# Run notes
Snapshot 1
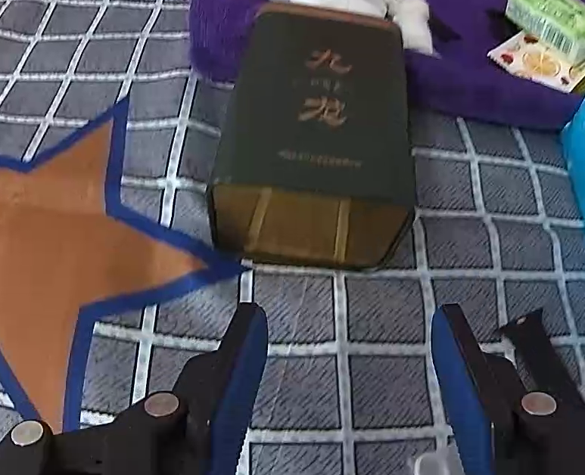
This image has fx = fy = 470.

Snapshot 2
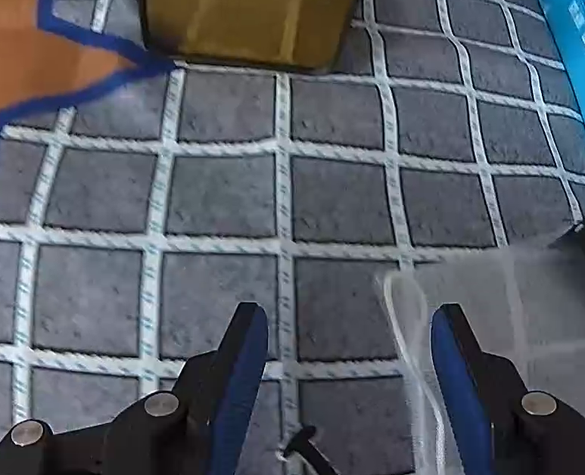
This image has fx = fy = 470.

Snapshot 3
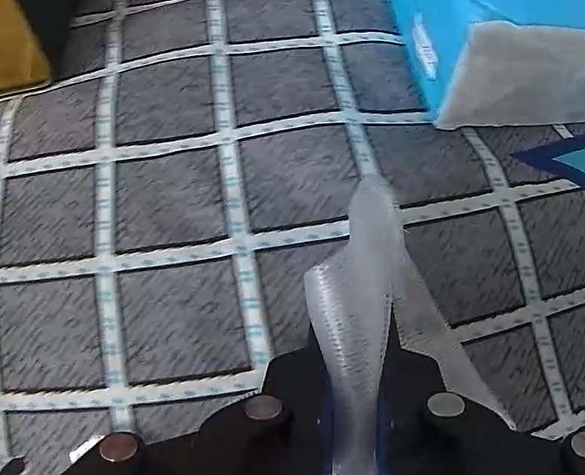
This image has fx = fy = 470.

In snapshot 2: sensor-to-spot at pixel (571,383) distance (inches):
5.9
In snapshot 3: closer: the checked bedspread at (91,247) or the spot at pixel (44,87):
checked bedspread at (91,247)
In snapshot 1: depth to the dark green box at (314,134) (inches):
7.0
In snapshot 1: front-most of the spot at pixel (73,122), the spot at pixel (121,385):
spot at pixel (121,385)
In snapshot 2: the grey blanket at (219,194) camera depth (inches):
6.2
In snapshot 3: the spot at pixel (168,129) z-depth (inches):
6.0
